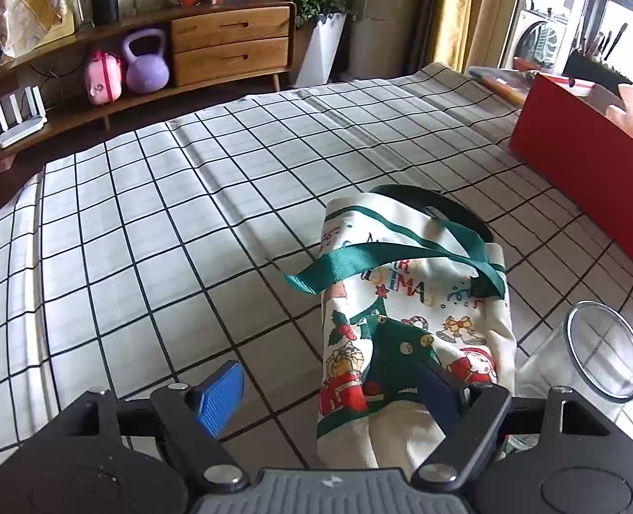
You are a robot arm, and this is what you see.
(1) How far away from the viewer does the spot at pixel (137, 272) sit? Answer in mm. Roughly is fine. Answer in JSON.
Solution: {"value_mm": 234}
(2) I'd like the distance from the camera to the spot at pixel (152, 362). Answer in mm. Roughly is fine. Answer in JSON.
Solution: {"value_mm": 189}
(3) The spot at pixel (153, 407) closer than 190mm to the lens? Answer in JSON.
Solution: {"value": true}
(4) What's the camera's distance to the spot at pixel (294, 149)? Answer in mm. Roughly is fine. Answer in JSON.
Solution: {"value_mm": 352}
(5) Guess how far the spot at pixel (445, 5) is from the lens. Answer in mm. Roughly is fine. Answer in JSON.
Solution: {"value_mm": 1279}
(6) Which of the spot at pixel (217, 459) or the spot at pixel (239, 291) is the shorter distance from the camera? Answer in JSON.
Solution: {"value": "spot at pixel (217, 459)"}
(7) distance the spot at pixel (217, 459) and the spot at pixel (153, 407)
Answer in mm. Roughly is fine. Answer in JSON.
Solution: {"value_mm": 29}
